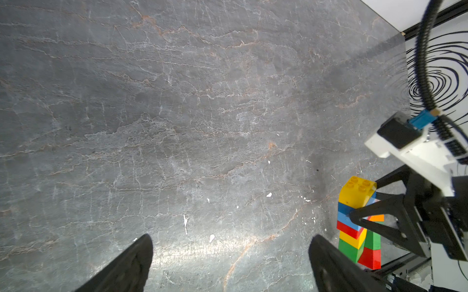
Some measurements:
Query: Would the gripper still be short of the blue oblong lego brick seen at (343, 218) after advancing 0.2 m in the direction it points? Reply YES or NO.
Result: NO.
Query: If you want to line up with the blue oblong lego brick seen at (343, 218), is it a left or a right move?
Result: Looks like right.
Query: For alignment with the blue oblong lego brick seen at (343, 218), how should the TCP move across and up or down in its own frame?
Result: You'd move 0.181 m right and 0.126 m down.
